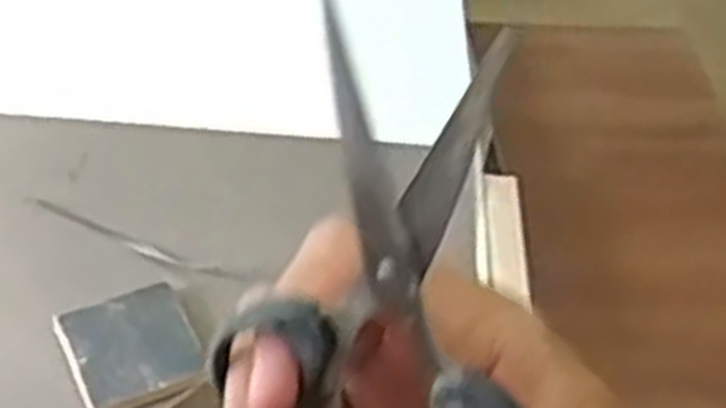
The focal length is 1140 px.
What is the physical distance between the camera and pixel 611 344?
119.3 cm

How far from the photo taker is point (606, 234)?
130.1 centimetres

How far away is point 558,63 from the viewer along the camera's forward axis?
4.846 ft

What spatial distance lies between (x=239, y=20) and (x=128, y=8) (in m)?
0.15

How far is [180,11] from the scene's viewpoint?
1.54 meters

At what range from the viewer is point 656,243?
4.282ft

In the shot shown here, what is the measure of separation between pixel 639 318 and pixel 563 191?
0.18 metres

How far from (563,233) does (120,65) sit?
66.0cm

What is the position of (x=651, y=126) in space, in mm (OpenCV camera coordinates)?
(340, -89, 1434)

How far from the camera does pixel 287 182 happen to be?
4.075 ft

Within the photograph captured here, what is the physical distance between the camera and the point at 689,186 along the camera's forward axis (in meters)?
1.36

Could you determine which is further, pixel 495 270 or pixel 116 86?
pixel 116 86

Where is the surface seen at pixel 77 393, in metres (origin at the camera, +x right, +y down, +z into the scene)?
(-0.263, 0.174, 1.023)

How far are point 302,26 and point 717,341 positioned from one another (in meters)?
0.67

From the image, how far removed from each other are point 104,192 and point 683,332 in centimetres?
61.3

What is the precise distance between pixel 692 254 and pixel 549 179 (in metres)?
0.17

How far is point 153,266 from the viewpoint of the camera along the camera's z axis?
1.12 m

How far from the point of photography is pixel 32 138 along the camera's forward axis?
4.030 feet

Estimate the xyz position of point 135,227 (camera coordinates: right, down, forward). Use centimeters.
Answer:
(-23.2, 2.3, 115.2)
